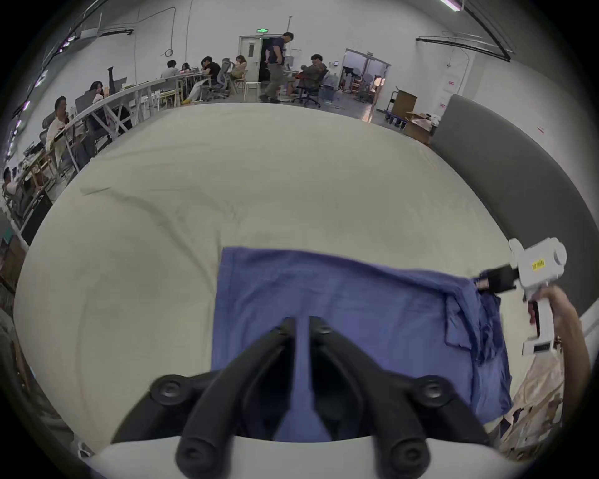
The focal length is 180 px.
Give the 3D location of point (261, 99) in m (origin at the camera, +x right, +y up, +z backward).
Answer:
(-0.827, 3.085, -3.030)

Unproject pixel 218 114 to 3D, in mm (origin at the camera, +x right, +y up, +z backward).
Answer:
(-376, 580, -631)

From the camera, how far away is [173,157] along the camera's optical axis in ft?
1.18

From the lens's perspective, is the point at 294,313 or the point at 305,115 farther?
the point at 305,115

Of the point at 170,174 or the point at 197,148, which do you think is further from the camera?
the point at 197,148

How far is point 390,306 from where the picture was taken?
217mm

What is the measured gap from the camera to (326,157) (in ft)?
1.48

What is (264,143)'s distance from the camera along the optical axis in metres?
0.45

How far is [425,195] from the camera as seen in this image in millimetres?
443

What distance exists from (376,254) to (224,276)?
0.23m

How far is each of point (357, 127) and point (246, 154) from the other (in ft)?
2.25

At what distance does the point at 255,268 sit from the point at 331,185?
24.5 centimetres

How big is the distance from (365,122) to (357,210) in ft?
3.09

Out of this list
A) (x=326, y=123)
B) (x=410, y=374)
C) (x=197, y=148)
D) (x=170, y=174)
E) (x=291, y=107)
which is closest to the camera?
(x=410, y=374)

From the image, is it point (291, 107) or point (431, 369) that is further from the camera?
point (291, 107)

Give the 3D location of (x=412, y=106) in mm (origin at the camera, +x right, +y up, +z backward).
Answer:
(3175, 3764, -3384)

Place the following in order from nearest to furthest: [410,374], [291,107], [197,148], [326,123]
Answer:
[410,374] < [197,148] < [326,123] < [291,107]

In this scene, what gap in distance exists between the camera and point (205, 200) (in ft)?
0.93

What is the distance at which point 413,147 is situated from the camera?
799 millimetres

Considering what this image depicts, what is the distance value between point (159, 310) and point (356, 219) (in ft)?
1.11

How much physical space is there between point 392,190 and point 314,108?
152.73 inches

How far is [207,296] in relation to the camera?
19.0 cm

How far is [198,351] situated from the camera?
149mm
